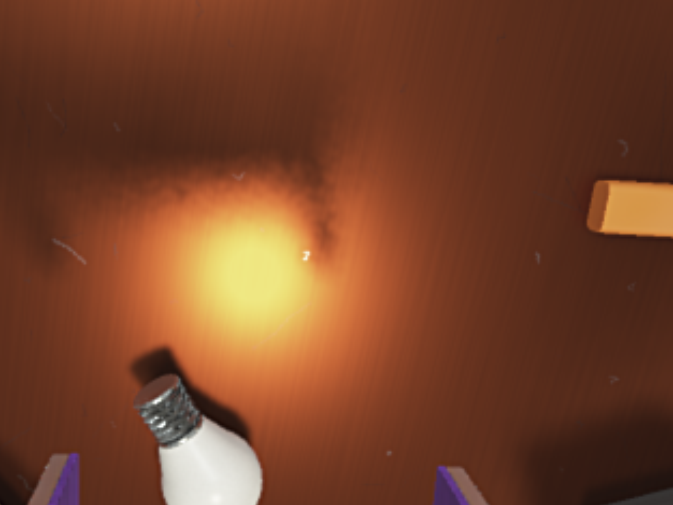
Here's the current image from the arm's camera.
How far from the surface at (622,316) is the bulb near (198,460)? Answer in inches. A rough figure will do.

~6 in

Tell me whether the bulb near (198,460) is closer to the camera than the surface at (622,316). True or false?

True

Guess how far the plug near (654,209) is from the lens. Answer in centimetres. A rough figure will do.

~25 cm

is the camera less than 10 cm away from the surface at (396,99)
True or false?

False

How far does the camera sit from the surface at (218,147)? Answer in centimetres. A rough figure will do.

~23 cm

